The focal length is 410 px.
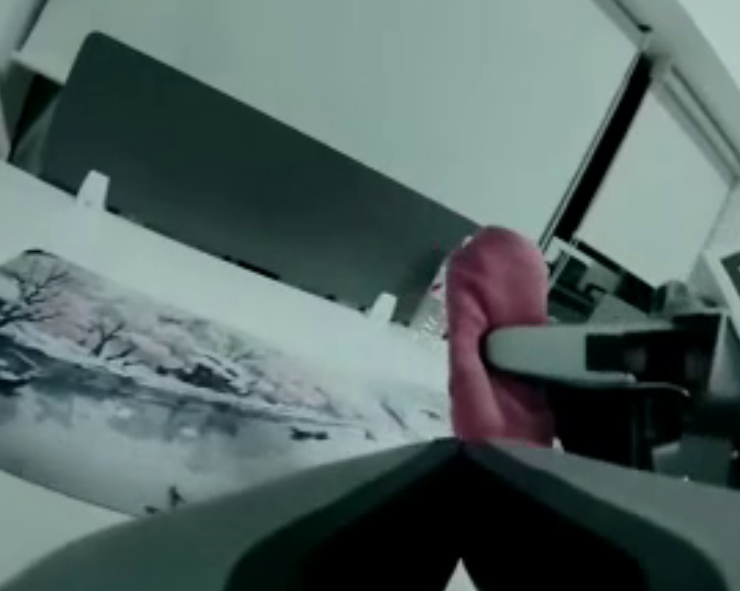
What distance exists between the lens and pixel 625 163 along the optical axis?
3.592 feet

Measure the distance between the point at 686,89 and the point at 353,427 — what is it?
4.687 ft

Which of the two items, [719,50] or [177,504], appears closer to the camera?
[177,504]

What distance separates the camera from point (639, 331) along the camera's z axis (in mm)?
181

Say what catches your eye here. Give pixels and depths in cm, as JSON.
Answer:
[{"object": "cloth", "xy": [496, 281], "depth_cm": 23.0}]

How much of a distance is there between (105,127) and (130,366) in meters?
0.423

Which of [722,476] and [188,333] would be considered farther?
[188,333]

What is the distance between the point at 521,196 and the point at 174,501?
3.221 feet

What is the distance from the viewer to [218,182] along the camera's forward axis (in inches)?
25.81

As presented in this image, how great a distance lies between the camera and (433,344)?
80.5 cm

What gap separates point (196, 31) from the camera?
0.712m

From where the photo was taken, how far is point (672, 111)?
1052 millimetres

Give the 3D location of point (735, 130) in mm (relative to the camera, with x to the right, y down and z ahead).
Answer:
(1299, -577, 1053)

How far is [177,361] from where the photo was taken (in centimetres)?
42.6

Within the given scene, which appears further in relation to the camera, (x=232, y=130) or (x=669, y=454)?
(x=232, y=130)

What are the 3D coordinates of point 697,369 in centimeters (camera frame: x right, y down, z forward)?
(15.8, 4.2, 16.5)

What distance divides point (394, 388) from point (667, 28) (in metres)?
1.204

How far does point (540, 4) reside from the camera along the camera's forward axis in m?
0.798
